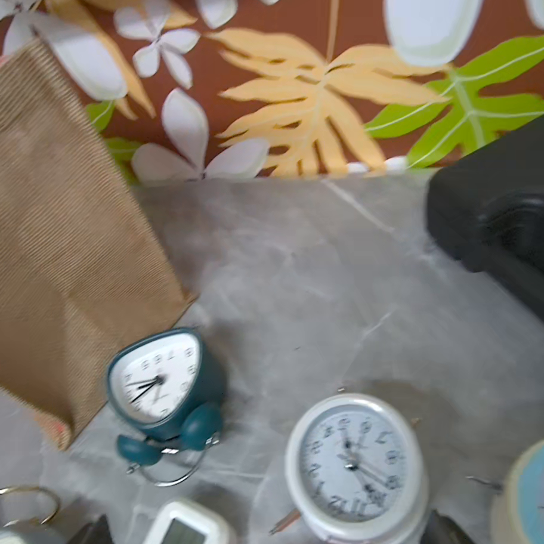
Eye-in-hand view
Prompt: How broad is the teal alarm clock at pixel (164, 375)? Roughly is fine. Tell me briefly.
Response: Approximately 89 millimetres.

Prompt: Say the depth of the teal alarm clock at pixel (164, 375). Roughly is fine. Tell me briefly.
Response: The camera is 326 millimetres from the teal alarm clock at pixel (164, 375).

